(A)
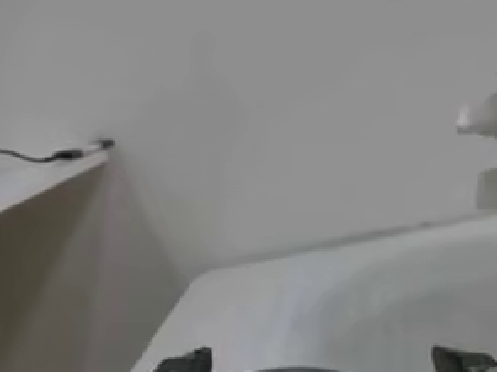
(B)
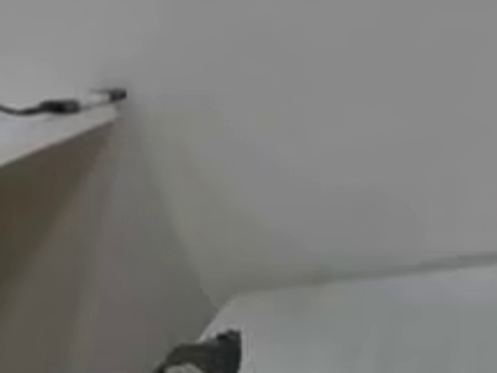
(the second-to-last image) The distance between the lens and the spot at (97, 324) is 90.8 cm.
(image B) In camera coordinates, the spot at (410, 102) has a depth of 69.1 cm.
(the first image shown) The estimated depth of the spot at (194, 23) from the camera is 75.2 cm.
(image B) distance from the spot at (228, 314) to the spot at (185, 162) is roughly 15.8 cm
